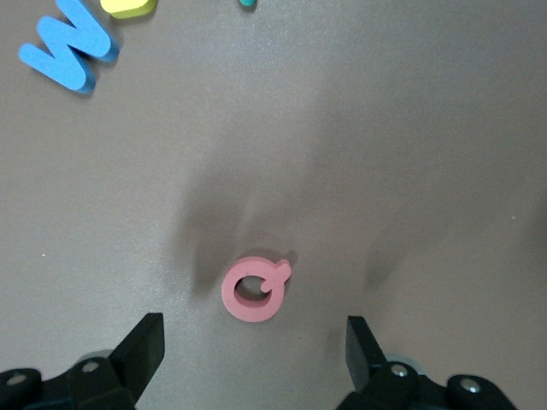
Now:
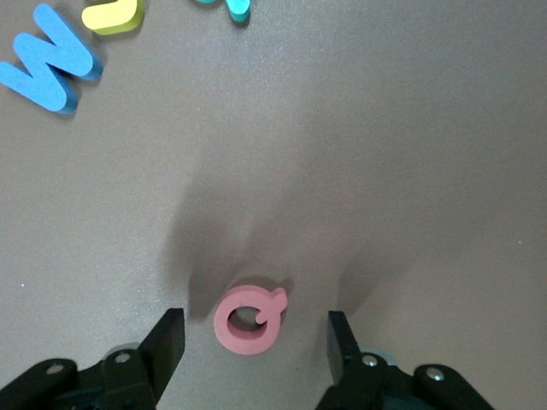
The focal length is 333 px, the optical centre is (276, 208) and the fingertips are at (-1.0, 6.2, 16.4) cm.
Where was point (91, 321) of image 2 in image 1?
[106, 290]
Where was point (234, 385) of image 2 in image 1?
[240, 352]
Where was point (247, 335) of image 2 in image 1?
[253, 303]
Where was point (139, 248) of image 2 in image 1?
[152, 221]
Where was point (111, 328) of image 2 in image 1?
[125, 296]
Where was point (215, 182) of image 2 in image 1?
[224, 158]
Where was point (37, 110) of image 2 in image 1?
[58, 89]
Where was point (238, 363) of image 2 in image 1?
[243, 330]
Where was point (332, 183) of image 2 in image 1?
[342, 172]
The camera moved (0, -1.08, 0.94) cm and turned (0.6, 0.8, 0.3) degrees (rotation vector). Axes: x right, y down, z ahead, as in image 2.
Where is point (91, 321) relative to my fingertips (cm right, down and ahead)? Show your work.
Match in image 1: (106, 290)
Lens distortion: small
Corrected for the turn = (106, 290) rotated by (-0.6, -0.8, -0.3) degrees = (100, 295)
Shift in y = 295 - 321 = -26 px
Pixels from centre = 295 - 208 = 87 px
Depth = (focal length × move down - pixels from centre × move ahead) / shift = (333 × (-1.08) - 87 × 0.94) / (-26) = (-359.64 - 81.78) / (-26) = -441.42 / (-26) = 17.0 cm
Right of the camera ≈ -9.6 cm
Down from the camera ≈ 5.8 cm
Offset = (right, down, depth) - fingertips = (-9.6, 5.8, 17.0) - (-1.0, 6.2, 16.4) = (-8.6, -0.4, 0.6) cm
Between the fingers? no
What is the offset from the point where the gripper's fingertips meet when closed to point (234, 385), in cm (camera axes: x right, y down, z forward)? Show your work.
Match in image 1: (240, 352)
Lens distortion: small
Corrected for the turn = (240, 352) rotated by (-0.6, -0.8, -0.3) degrees = (236, 357)
Shift in y = 357 - 385 = -28 px
Pixels from centre = 357 - 208 = 149 px
Depth = (focal length × move down - pixels from centre × move ahead) / shift = (333 × (-1.08) - 149 × 0.94) / (-28) = (-359.64 - 140.06) / (-28) = -499.7 / (-28) = 17.8 cm
Right of the camera = (x - centre x) × depth / focal length = (234 - 276) × 17.8 / 333 = -2.2 cm
Down from the camera = (y - centre y) × depth / focal length = (385 - 208) × 17.8 / 333 = 9.5 cm
Offset = (right, down, depth) - fingertips = (-2.2, 9.5, 17.8) - (-1.0, 6.2, 16.4) = (-1.2, 3.3, 1.4) cm
Between the fingers? no
